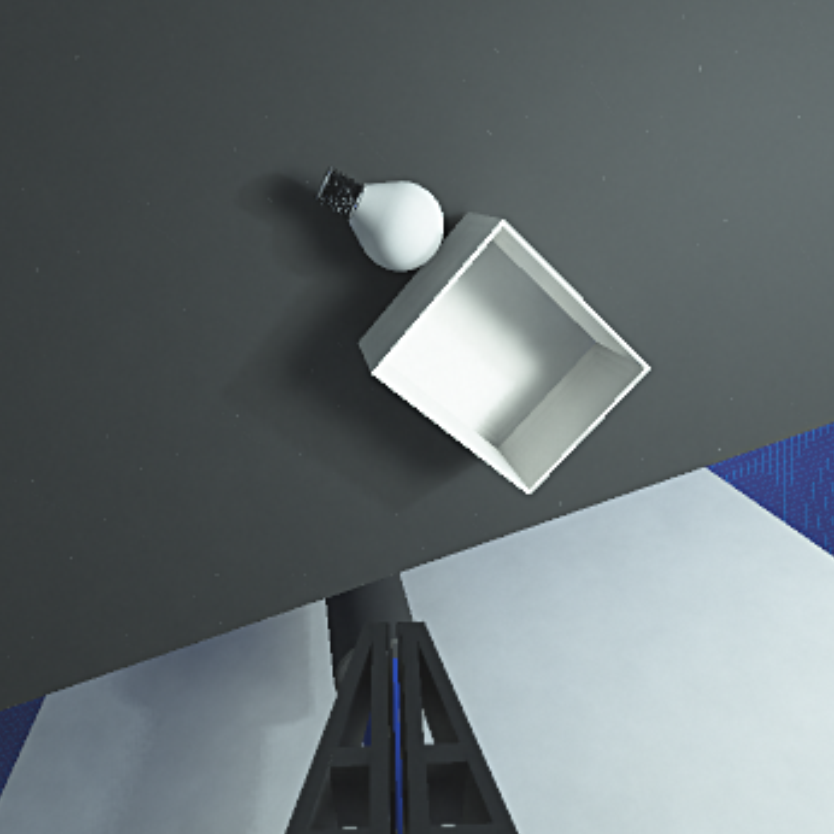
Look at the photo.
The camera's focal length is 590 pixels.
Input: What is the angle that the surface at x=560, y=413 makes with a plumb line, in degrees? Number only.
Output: 0
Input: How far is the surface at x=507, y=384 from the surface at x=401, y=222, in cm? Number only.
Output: 18
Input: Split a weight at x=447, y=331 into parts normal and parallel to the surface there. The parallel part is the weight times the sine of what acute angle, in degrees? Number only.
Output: 0
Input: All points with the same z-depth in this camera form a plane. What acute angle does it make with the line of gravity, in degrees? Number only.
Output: 64
